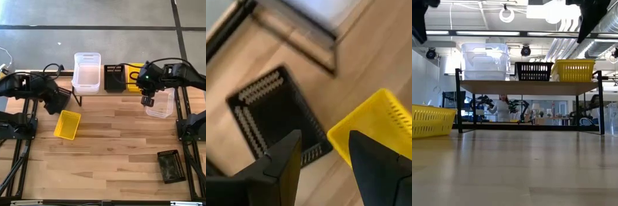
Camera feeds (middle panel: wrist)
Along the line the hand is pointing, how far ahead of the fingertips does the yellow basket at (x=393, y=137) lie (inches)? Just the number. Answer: 7.8
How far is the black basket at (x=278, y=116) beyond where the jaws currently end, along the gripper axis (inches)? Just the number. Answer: 8.9
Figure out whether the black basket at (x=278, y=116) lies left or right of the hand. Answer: left
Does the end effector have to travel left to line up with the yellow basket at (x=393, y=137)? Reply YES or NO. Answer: NO.
